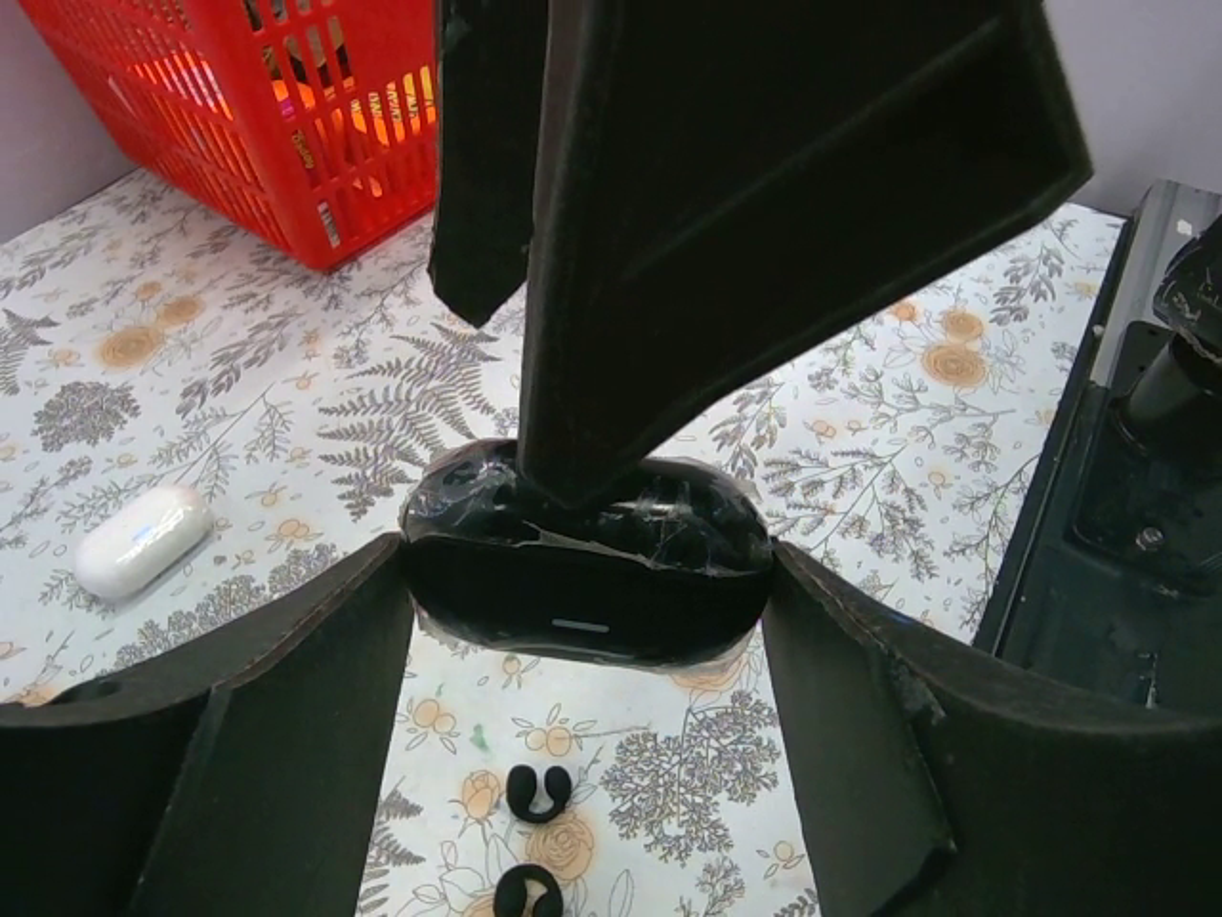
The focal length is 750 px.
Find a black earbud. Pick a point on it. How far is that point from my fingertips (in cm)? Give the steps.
Where the fingertips would meet: pixel (589, 556), depth ≈ 14.9 cm
Black earbud: pixel (558, 784), depth ≈ 31.0 cm
Forward = object depth - fingertip depth = 31.0 - 14.9 = 16.1 cm
Right of the fingertips ≈ -1.4 cm
Down from the fingertips ≈ 11.4 cm
Total distance = √(forward² + right² + down²) = √(16.1² + (-1.4)² + 11.4²) = 19.8 cm
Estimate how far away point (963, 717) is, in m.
0.071
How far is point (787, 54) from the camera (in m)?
0.082
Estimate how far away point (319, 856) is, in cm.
9.9
